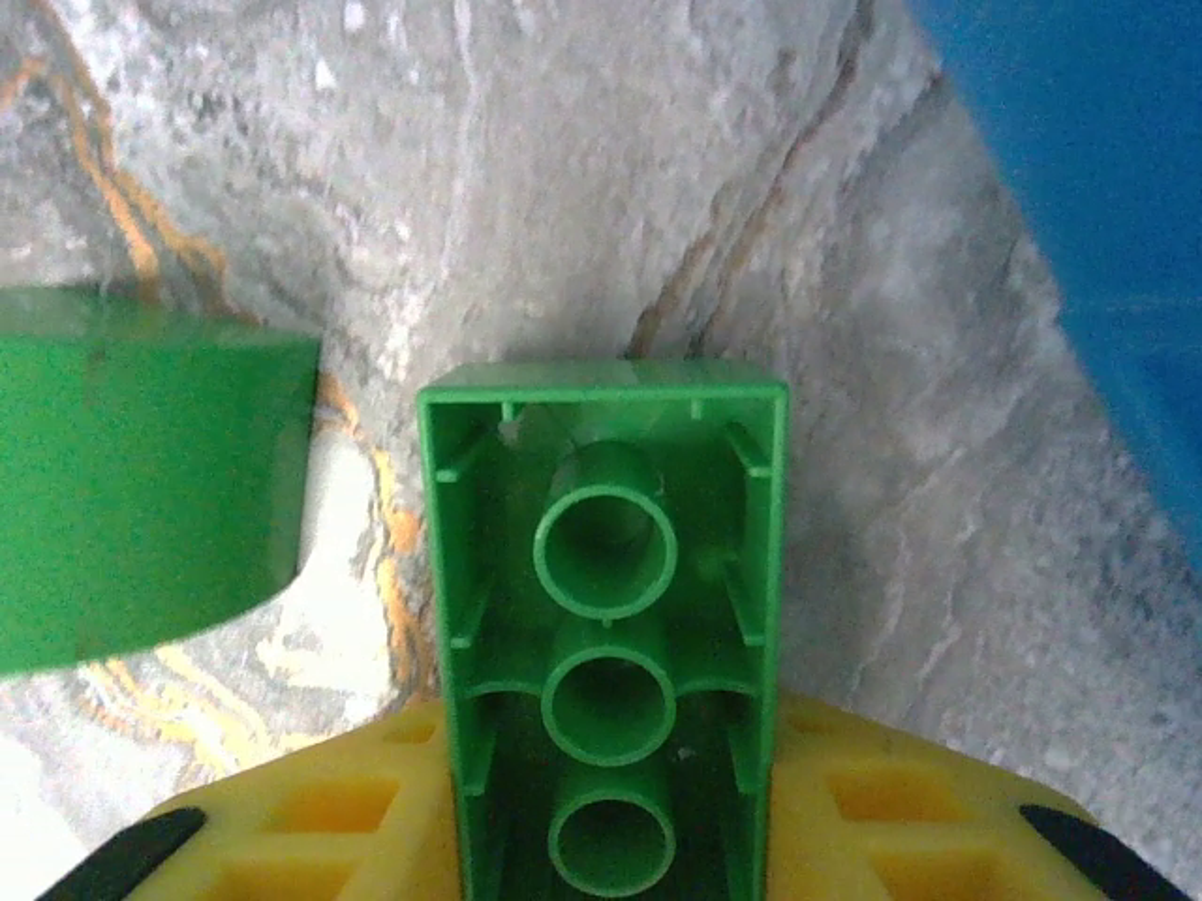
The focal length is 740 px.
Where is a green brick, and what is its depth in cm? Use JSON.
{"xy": [577, 552], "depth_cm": 7.8}
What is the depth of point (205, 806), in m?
0.064
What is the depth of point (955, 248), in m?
0.080
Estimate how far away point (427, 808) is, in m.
0.064
